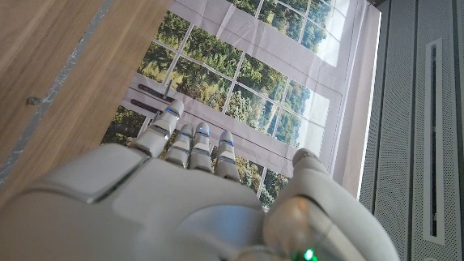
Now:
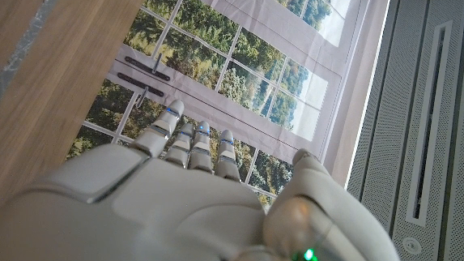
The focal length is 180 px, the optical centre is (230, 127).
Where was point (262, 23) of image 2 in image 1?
[264, 49]
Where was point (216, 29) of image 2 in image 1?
[222, 56]
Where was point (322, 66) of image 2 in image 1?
[323, 85]
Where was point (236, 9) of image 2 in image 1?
[239, 37]
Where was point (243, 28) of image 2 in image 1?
[246, 54]
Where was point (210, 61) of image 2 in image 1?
[216, 85]
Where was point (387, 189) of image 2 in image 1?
[399, 205]
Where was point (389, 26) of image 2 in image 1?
[382, 46]
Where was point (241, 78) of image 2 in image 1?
[247, 99]
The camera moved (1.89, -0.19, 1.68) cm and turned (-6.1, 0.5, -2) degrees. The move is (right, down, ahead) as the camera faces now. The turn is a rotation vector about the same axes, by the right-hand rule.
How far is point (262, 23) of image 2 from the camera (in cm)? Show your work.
Match in image 1: (264, 49)
Lens distortion: small, but non-square pixels can throw off triangulation
Depth ≈ 63.7 cm
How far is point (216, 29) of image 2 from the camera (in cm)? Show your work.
Match in image 1: (222, 56)
Lens distortion: small, but non-square pixels can throw off triangulation
Depth ≈ 58.4 cm
